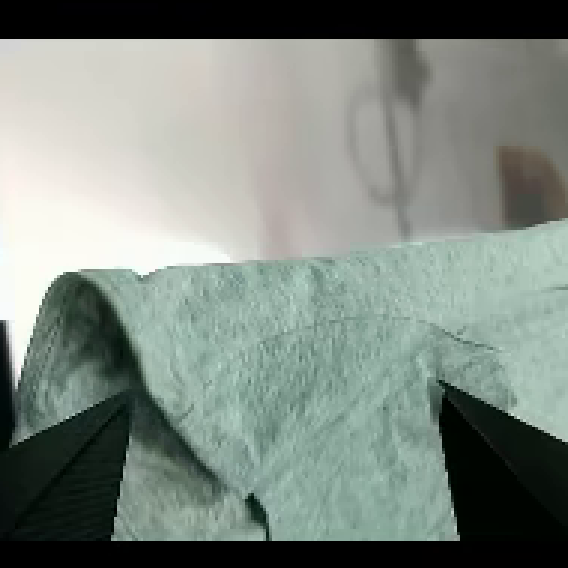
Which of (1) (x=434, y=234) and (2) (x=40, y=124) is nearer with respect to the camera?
(2) (x=40, y=124)

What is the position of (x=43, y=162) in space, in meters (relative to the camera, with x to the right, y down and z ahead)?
(-0.080, -0.040, 0.240)

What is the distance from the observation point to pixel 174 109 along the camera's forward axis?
0.27 metres

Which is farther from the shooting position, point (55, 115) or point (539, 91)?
point (539, 91)

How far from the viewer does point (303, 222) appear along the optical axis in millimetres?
302

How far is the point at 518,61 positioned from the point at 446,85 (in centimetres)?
7.0

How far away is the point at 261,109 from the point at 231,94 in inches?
0.58

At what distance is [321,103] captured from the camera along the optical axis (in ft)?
1.04

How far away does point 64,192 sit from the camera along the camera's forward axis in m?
0.24

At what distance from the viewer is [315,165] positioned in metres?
0.31

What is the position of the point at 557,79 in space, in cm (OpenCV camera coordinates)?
(16.4, -12.3, 43.4)

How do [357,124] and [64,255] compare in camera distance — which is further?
[357,124]

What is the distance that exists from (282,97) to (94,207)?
0.331 feet

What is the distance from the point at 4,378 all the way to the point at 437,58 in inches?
10.42

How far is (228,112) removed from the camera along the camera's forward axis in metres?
0.29

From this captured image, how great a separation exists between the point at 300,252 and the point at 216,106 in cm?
6.8

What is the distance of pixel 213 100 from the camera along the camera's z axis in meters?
0.28

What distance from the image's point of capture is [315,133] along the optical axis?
313mm

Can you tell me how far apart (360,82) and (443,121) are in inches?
2.24

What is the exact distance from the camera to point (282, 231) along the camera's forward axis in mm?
295

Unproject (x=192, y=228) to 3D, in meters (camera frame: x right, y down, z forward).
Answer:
(-0.034, -0.021, 0.270)
